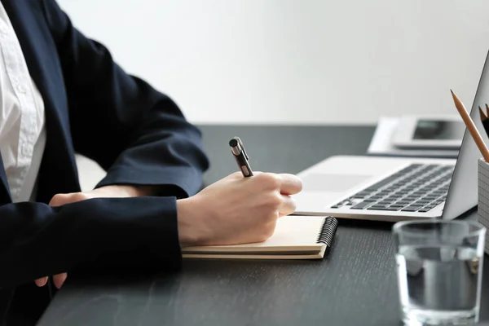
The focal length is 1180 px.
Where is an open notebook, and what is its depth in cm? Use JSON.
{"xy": [279, 243], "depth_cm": 120.8}
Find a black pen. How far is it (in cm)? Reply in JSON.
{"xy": [240, 156], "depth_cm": 123.4}
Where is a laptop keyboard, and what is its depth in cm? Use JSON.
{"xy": [405, 190], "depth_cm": 145.1}
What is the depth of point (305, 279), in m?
1.13
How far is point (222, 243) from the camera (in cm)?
122.3
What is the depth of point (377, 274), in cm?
114.4
